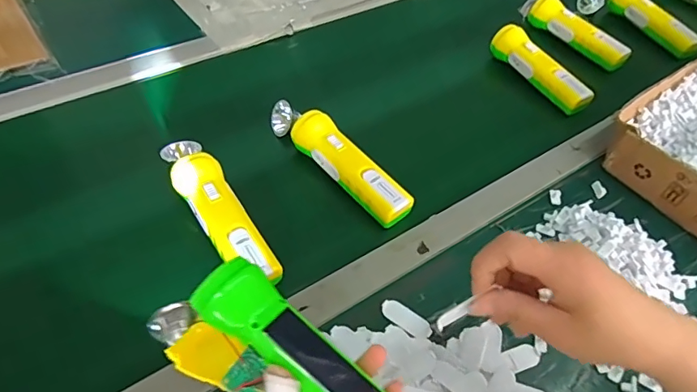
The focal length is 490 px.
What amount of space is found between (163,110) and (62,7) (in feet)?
0.968

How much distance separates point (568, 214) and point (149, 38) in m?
0.619

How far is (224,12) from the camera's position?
77.7 cm

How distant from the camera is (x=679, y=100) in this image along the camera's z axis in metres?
0.623

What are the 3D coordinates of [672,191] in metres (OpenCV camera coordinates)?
(0.360, -0.005, 0.544)

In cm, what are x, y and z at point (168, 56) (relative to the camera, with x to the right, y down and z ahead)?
(-25.7, -20.0, 70.0)

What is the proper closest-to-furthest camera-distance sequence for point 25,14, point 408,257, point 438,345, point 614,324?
point 614,324 → point 438,345 → point 408,257 → point 25,14

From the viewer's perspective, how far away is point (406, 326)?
1.481ft

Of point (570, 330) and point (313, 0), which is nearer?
point (570, 330)

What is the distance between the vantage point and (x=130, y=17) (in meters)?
0.755

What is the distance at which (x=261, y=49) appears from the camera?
74.2 centimetres

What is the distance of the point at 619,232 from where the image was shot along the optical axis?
510 millimetres

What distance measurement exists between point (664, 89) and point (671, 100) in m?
0.017

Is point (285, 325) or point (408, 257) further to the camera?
point (408, 257)

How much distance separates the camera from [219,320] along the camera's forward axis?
297mm

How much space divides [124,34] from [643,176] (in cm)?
72.5

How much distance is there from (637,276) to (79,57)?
0.740m

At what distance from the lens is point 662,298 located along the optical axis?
489 millimetres

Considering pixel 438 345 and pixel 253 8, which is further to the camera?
pixel 253 8

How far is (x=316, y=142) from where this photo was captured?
55.9 centimetres

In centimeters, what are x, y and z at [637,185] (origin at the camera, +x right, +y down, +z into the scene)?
(34.2, -1.2, 57.9)

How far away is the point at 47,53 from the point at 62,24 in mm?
78

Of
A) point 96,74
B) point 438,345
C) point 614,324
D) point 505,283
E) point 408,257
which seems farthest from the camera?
point 96,74
